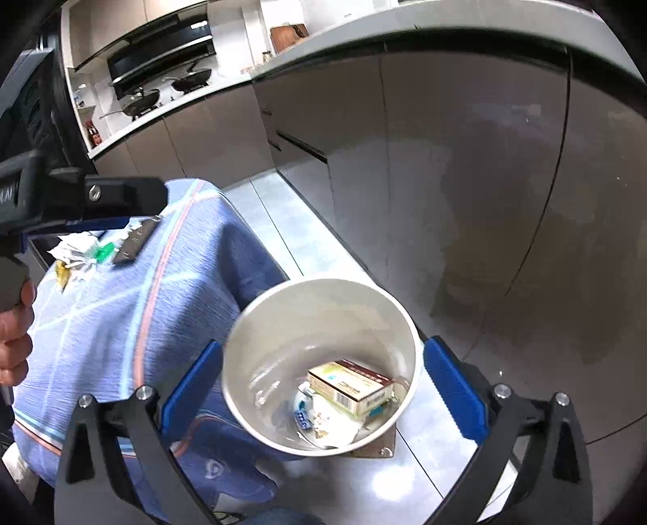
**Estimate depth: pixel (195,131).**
It's 126.5 cm away.

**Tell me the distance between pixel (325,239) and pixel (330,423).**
About 85.5 cm, straight-line.

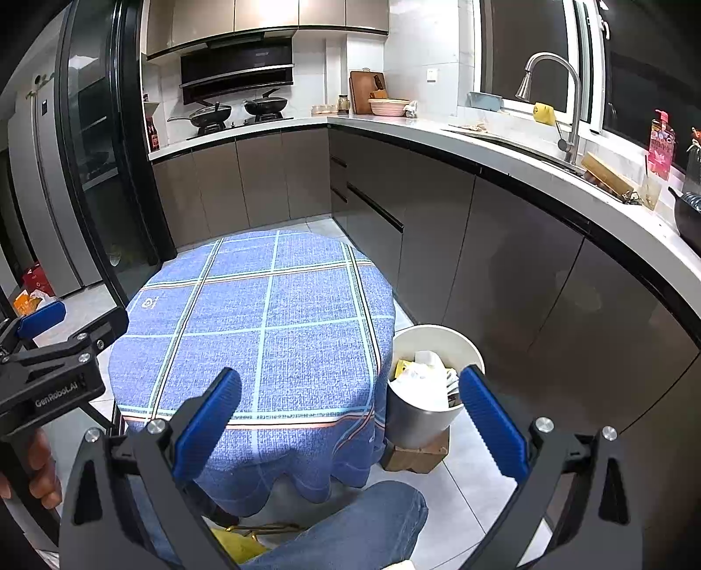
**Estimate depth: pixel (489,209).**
It's 57.5 cm away.

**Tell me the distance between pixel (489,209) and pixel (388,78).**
About 177.4 cm, straight-line.

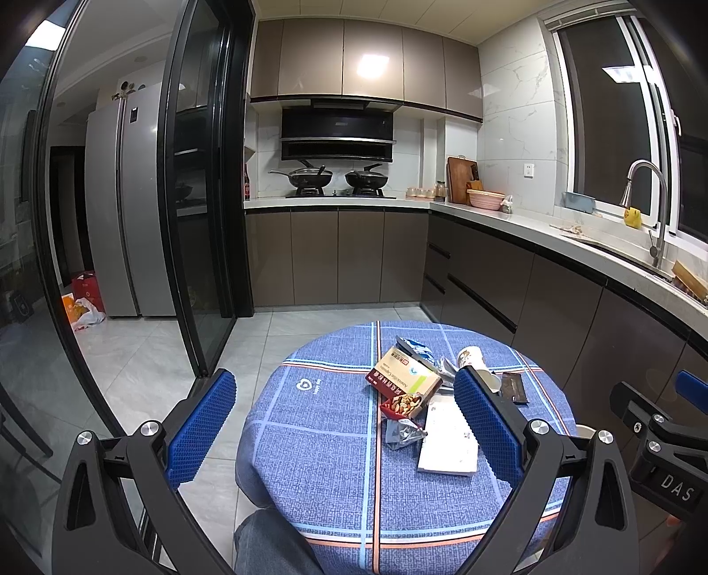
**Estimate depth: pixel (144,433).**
It's 5.9 cm away.

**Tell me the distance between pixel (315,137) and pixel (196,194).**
About 104.6 cm, straight-line.

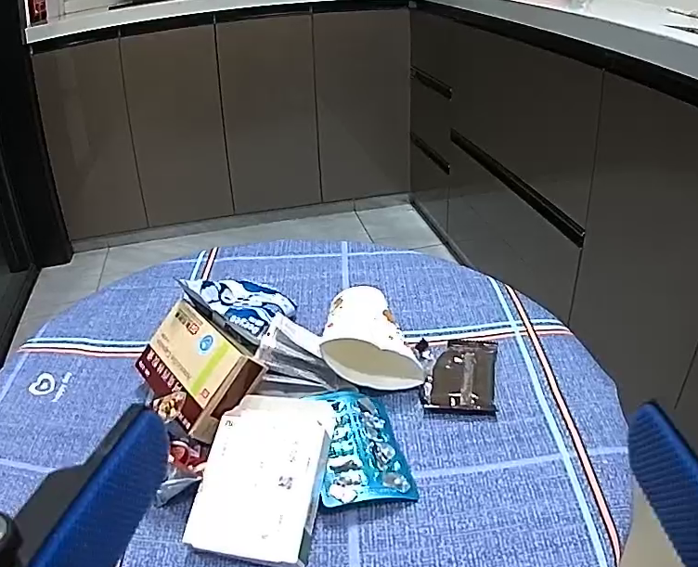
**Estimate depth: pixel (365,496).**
It's 34.8 cm away.

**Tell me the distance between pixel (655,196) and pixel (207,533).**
About 75.1 cm, straight-line.

